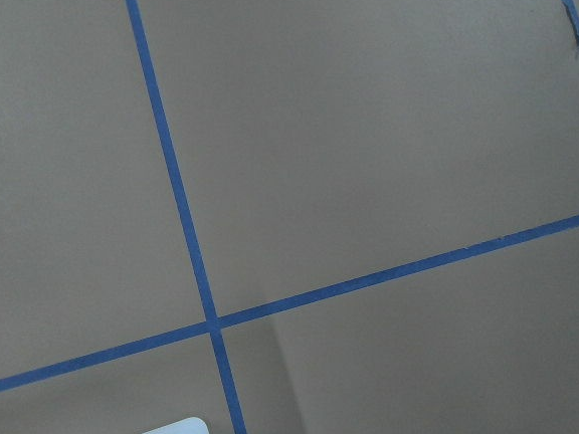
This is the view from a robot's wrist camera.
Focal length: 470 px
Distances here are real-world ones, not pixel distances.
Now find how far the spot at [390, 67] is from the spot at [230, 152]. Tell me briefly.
167 mm
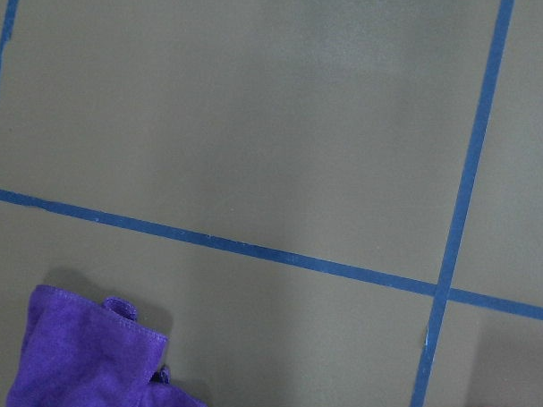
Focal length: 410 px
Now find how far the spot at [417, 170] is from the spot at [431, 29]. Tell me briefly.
110 mm
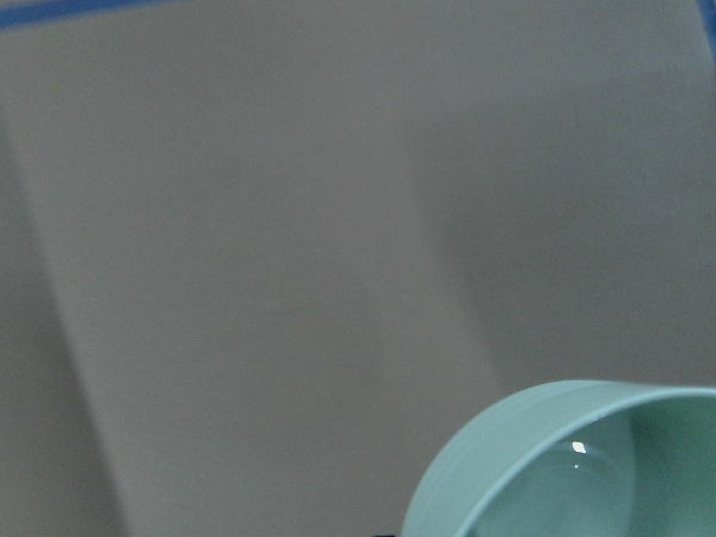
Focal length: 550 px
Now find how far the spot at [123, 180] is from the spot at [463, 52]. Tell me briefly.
172 mm
